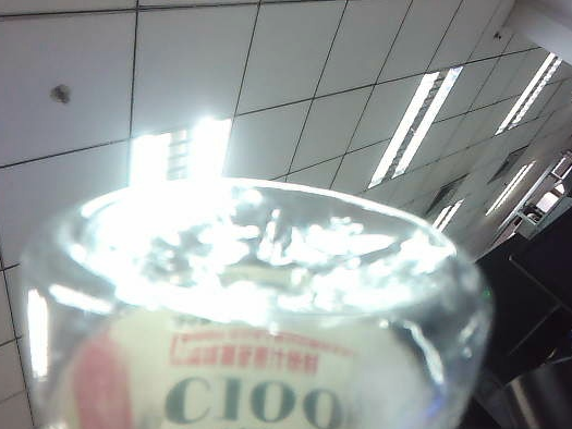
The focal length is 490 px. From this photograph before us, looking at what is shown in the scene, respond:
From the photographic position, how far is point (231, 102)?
2073 mm

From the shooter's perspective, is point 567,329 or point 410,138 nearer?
point 567,329

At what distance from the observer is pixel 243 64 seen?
6.515ft

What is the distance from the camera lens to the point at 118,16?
5.080ft

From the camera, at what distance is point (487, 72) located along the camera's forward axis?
3404 mm

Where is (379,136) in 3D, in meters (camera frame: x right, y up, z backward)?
(0.578, 0.480, -3.054)

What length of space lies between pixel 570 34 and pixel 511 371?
262.8cm

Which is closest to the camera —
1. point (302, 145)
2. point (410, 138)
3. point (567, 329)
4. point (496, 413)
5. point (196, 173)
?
point (496, 413)

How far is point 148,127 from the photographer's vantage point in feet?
6.21

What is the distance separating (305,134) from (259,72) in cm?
56.3

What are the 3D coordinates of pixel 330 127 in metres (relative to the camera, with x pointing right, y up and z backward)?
(0.240, 0.466, -2.665)

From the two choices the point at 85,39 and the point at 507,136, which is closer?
the point at 85,39

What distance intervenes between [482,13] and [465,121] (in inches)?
37.39

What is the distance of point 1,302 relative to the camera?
77.65 inches

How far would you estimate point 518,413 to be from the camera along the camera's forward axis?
21.2 cm

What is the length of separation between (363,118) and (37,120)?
173.8 centimetres

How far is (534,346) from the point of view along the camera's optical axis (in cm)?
123.5
